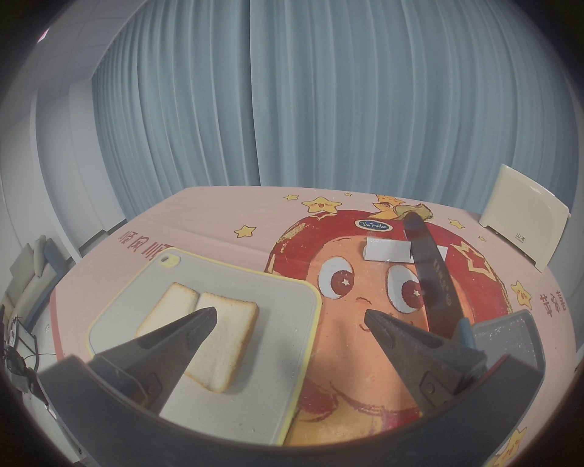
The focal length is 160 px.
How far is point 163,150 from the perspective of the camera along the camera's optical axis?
1061mm

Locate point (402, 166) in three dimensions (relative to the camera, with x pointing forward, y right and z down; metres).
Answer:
(0.677, 0.572, -0.348)

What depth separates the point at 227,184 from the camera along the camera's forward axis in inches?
41.14

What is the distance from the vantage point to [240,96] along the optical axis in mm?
675

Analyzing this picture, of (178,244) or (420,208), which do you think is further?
(420,208)

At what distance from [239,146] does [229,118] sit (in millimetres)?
185

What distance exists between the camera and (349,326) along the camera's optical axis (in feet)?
0.409

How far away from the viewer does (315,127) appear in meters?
0.742

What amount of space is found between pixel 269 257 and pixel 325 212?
6.07 inches

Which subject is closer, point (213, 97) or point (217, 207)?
point (217, 207)

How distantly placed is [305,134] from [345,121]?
0.219 m

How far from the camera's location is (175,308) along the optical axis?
0.126 m

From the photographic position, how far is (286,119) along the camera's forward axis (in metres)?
0.731

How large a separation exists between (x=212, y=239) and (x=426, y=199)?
41.20 inches

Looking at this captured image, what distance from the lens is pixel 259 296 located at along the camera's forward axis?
6.05 inches

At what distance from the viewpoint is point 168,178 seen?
4.022 feet

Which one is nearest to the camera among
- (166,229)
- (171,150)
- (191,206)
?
(166,229)

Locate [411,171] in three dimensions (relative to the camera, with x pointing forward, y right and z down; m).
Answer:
(0.676, 0.628, -0.328)

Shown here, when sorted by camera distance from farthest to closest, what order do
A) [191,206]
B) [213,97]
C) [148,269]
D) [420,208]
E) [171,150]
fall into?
[171,150] → [213,97] → [191,206] → [420,208] → [148,269]

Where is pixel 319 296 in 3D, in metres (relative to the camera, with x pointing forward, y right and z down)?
(0.150, 0.027, 0.062)

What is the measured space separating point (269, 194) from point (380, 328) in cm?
37.5

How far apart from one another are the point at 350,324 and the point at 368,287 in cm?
4.9

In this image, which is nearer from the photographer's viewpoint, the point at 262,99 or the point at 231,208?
the point at 231,208
